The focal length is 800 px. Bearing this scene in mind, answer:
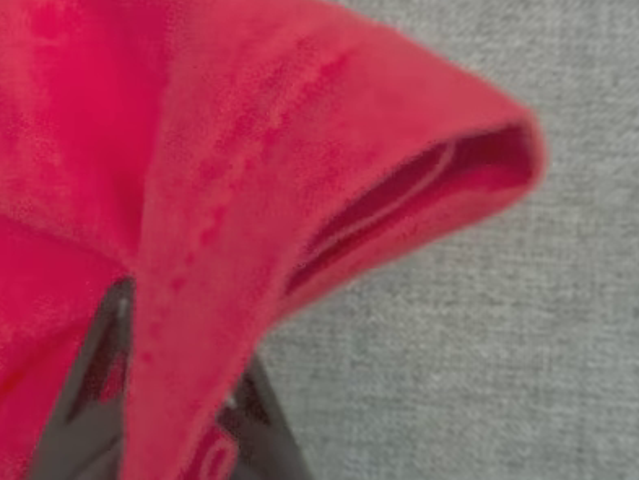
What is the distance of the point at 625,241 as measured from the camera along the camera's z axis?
0.14 m

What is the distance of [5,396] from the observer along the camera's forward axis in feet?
0.41

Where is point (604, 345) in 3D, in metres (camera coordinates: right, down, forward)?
(0.043, 0.016, 0.137)

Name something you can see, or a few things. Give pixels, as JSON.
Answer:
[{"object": "red cloth", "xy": [137, 116]}]

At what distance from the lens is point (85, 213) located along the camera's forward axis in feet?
0.40

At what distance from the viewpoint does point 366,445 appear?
13.4 centimetres

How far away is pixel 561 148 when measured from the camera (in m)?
0.14

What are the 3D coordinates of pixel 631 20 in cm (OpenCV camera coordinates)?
(4.8, -3.4, 13.8)

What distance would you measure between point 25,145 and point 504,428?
3.49 inches

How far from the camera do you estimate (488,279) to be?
0.14m

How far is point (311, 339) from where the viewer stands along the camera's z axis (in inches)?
5.23

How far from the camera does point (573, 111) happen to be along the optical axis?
137mm
